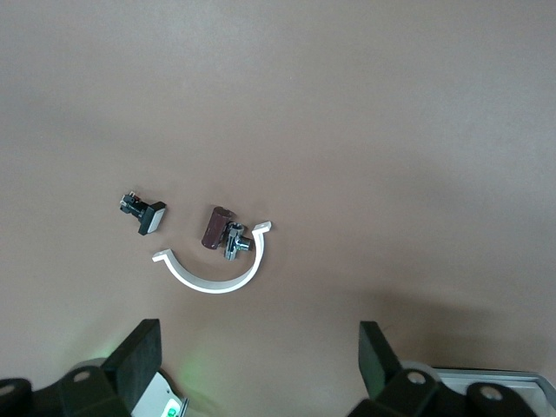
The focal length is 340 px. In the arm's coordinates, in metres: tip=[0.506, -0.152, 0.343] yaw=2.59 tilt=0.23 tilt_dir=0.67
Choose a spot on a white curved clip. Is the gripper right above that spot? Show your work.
White curved clip: pixel (213, 287)
Where the gripper would land: (292, 183)
Gap right in the picture ≈ -0.131 m
Gap up in the picture ≈ -0.172 m
Picture right, in the arm's axes = (cos(yaw), sin(yaw)) = (cos(2.59), sin(2.59)) = (-0.852, 0.524)
Picture up, in the arm's axes = (-sin(yaw), cos(yaw)) = (-0.524, -0.852)
Move = gap right · picture right + gap up · picture up = -0.131 · (-0.852, 0.524) + (-0.172) · (-0.524, -0.852) = (0.202, 0.078) m
New position = tip + move = (0.506, -0.152) + (0.202, 0.078) = (0.708, -0.074) m
Length of the move = √(0.202² + 0.078²) = 0.217 m
Lined up (within 0.02 m)? 0.217 ≥ 0.02, so no
